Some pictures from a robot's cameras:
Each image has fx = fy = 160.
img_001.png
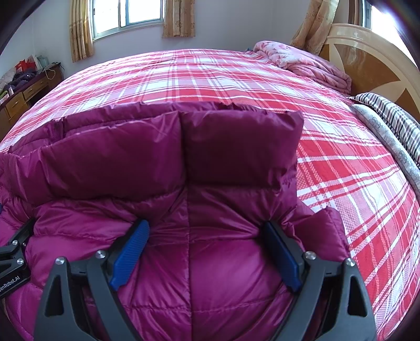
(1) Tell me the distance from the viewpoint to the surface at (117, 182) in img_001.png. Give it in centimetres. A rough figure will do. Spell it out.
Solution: Ten centimetres
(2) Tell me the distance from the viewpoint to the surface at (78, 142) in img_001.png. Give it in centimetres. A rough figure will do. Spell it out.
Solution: Nine centimetres
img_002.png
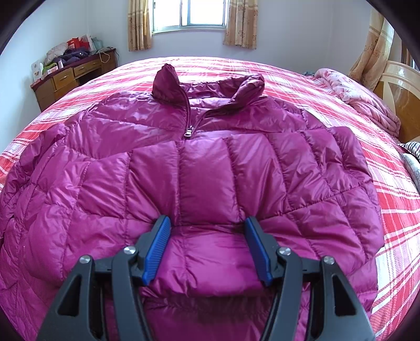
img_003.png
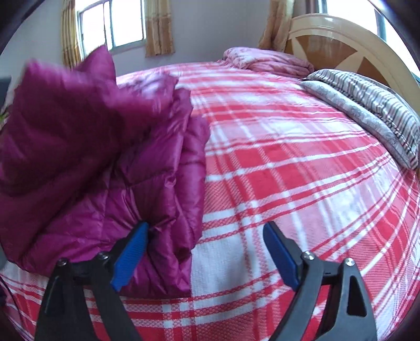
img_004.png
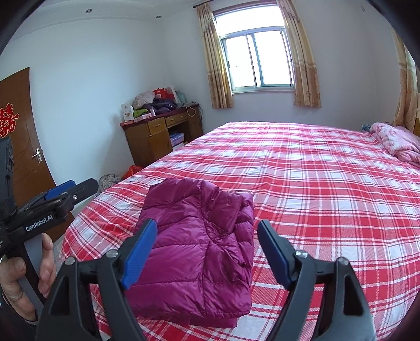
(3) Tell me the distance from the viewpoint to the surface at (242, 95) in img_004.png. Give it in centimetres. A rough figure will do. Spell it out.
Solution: Two hundred seventeen centimetres
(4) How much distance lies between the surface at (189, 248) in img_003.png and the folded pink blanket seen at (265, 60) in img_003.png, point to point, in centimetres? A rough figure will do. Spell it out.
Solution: One hundred three centimetres
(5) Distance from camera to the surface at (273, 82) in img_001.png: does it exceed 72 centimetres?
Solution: No
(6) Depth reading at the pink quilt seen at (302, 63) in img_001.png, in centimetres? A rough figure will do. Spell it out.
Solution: Fifty-five centimetres
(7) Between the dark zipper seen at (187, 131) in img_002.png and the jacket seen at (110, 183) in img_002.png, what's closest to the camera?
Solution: The jacket
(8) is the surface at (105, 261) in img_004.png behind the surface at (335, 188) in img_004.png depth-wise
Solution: No
